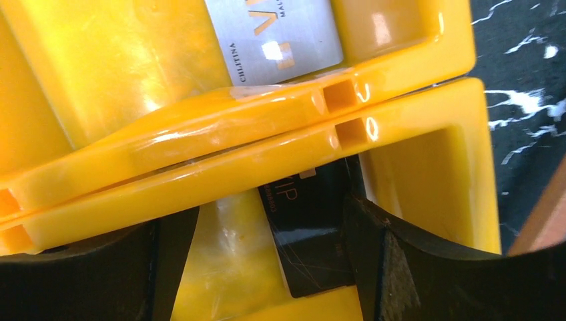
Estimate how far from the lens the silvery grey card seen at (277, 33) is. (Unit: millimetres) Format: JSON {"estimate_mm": 133}
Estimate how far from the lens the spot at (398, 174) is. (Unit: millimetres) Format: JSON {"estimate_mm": 118}
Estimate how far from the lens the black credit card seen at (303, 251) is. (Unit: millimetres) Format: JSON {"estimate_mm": 151}
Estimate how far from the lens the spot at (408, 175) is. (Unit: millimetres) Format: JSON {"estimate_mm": 111}
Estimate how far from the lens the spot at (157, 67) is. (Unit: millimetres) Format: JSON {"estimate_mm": 137}
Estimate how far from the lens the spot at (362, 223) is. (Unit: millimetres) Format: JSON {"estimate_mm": 115}
